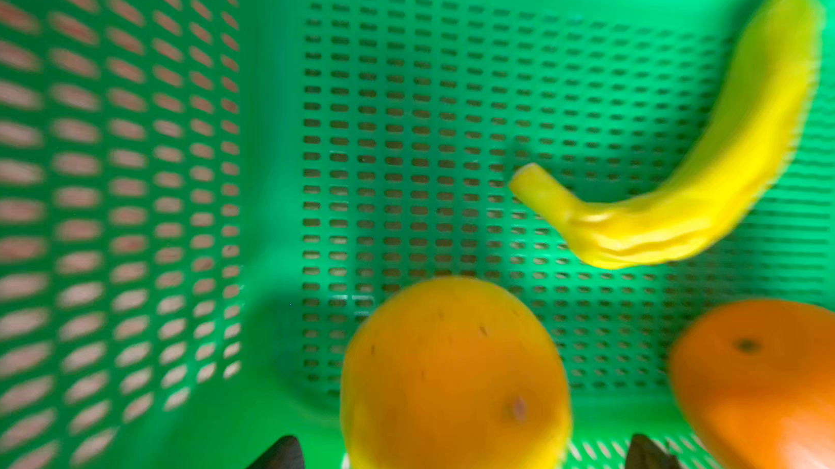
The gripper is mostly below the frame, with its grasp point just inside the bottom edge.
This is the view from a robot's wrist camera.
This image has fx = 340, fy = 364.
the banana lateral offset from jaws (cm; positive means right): 8.3
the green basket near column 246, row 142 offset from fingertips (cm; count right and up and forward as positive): -8.0, 6.6, 7.5
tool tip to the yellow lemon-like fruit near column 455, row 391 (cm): 1.7
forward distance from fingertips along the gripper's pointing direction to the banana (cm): 7.0
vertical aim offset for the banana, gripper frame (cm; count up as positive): 3.5
